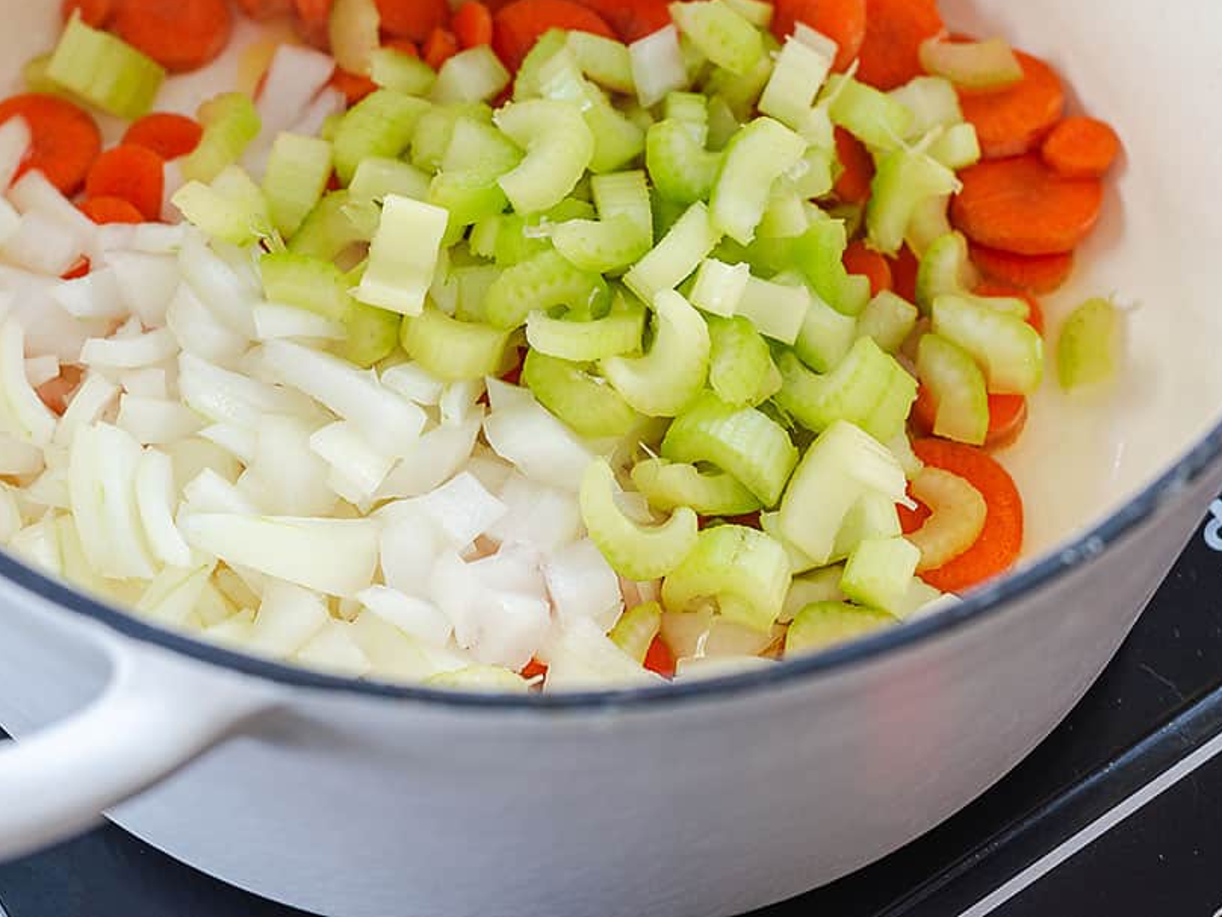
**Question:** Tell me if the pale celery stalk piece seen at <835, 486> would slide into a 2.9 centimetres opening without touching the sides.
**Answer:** yes

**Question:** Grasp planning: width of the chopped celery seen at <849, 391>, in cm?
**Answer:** roughly 1.3 centimetres

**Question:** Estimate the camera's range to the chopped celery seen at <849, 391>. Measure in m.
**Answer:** roughly 0.425 metres

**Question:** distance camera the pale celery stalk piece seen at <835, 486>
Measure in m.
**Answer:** roughly 0.415 metres

